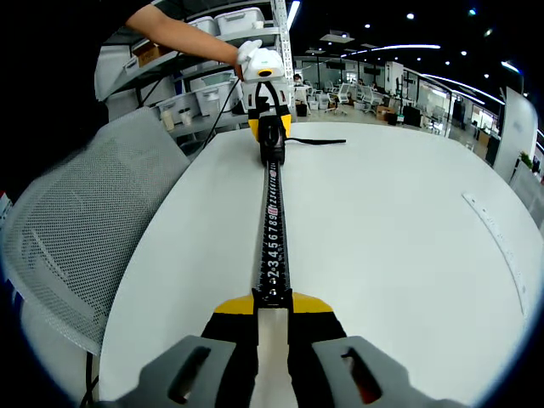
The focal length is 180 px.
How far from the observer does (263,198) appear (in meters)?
0.255

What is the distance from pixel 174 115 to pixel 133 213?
4.101 feet

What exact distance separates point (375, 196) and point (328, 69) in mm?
6254

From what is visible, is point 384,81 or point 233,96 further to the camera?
point 384,81

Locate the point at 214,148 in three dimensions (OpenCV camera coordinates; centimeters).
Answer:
(-16.5, -16.9, 45.0)

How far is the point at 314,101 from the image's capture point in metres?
4.127

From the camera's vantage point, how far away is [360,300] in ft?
0.432

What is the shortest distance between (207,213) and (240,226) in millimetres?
59

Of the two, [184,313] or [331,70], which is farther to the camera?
[331,70]

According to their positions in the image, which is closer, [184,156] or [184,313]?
[184,313]

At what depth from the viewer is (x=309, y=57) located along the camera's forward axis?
422.9cm

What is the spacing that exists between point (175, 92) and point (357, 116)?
4.055 m

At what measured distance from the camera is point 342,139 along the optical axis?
15.64 inches

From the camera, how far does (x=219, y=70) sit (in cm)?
174.3

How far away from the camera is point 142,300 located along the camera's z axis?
0.138 metres

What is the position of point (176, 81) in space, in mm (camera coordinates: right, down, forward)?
(-1337, -1747, 1685)

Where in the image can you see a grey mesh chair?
(76, 239)

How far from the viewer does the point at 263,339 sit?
11.6cm
